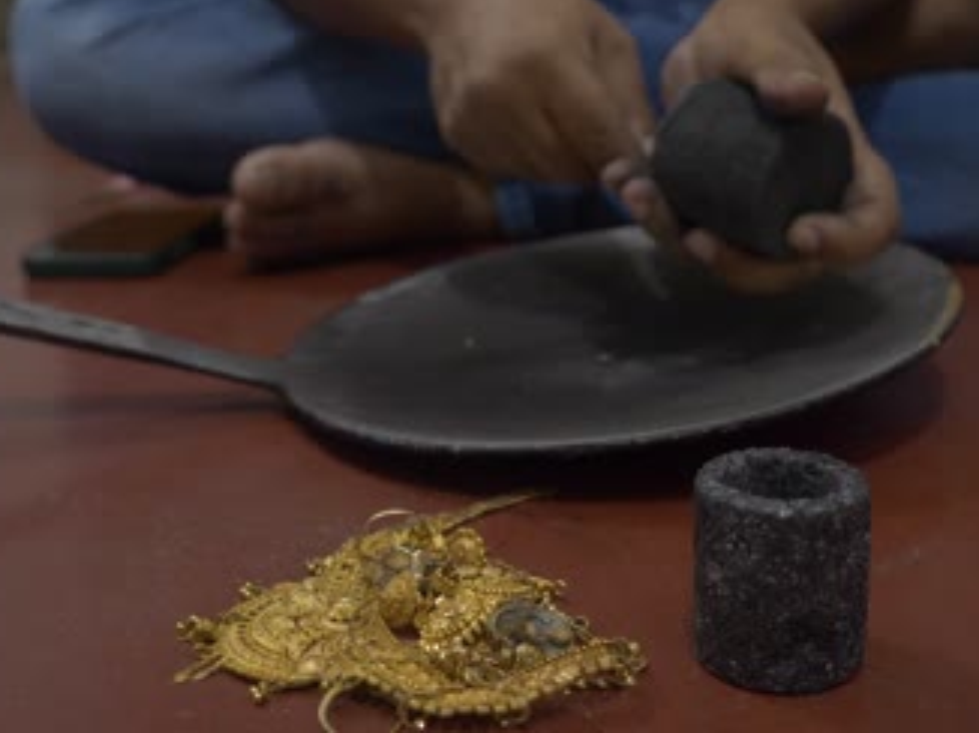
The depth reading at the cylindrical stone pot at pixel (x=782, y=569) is 831 millimeters.
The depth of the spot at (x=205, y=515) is 1001 millimeters.
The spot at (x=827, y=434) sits 1076 millimeters from the camera.
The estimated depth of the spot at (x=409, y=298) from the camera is 1180 millimeters.
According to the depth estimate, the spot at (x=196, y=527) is 989 millimeters from the camera.
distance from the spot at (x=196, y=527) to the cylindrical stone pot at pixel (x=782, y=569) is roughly 290 millimeters
